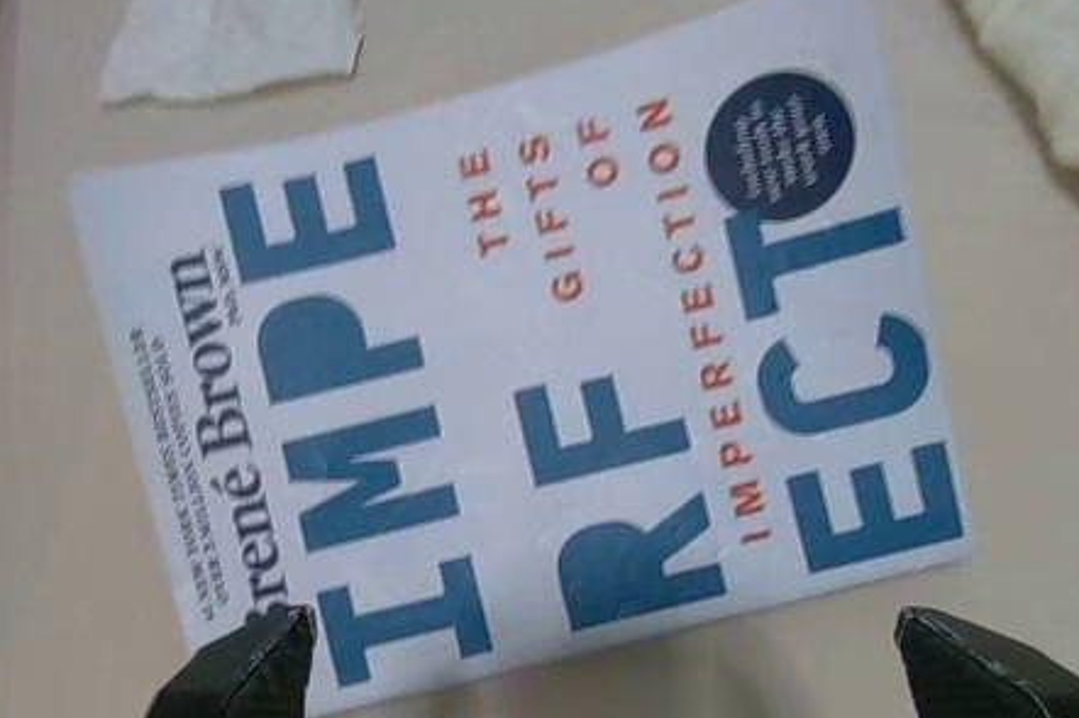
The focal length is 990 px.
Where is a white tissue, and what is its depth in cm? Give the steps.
Position in the image: (233, 15)
Edge pixels: (125, 19), (357, 19)
Apparent size = 357 − 125 = 232 px
Real size ≈ 8.0 cm
Depth = focal length × real size ÷ apparent size = 990 × 8.0 ÷ 232 = 34.1 cm
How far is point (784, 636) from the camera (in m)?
0.258
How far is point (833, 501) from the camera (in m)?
0.254
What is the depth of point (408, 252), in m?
0.253
